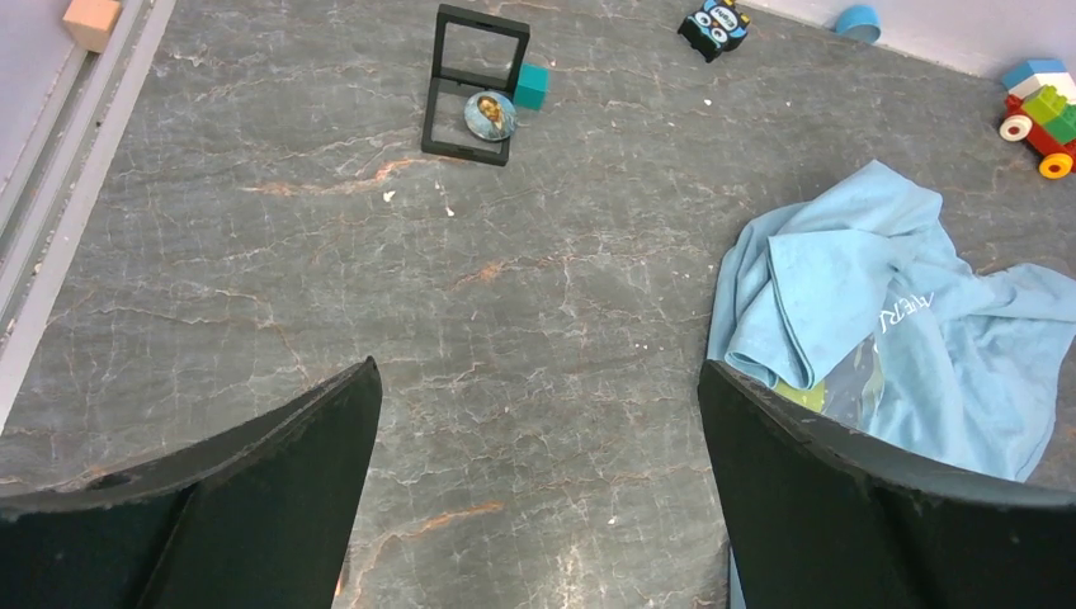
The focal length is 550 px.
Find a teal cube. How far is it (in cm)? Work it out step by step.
Location: (532, 85)
Edges: (526, 108), (537, 65)
Apparent size = √((537 − 526)² + (108 − 65)²) = 44 px
Physical size ≈ 3.6 cm
Depth = focal length × physical size ÷ apparent size = 550 × 3.6 ÷ 44 = 45.0 cm
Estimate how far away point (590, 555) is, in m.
0.368
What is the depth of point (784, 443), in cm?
9.6
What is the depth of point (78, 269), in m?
0.346
